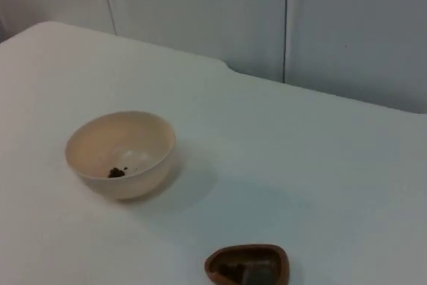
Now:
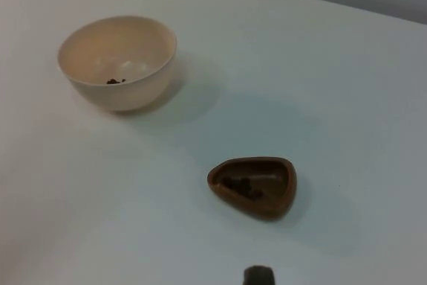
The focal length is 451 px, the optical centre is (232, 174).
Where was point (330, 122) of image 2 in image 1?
[319, 207]
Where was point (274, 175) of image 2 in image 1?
[268, 262]
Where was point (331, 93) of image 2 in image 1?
[319, 178]
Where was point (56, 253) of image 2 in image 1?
out of view
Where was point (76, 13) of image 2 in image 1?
[82, 104]
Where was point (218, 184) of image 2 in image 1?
[215, 272]
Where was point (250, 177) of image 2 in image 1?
[245, 264]
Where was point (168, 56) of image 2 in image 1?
[167, 147]
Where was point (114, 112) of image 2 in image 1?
[117, 200]
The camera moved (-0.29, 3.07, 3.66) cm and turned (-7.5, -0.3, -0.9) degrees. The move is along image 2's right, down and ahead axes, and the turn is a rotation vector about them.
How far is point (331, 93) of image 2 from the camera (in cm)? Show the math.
Match in image 1: (319, 178)
Lens distortion: small
With the camera's turn undone = (319, 178) rotated by (7.5, 0.3, 0.9) degrees = (322, 120)
Shift in y = 120 − 93 = 27 px
Pixels from centre = 120 − 174 = -54 px
Depth = (focal length × move down − pixels from centre × move ahead) ÷ shift = (451 × 3.07 − (-54) × 3.66) ÷ 27 = (1384.57 − (-197.64)) ÷ 27 = 1582.21 ÷ 27 = 58.6 cm
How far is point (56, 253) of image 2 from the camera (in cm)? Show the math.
Match in image 1: out of view, so can't triangulate
Estimated depth ≈ 45.0 cm
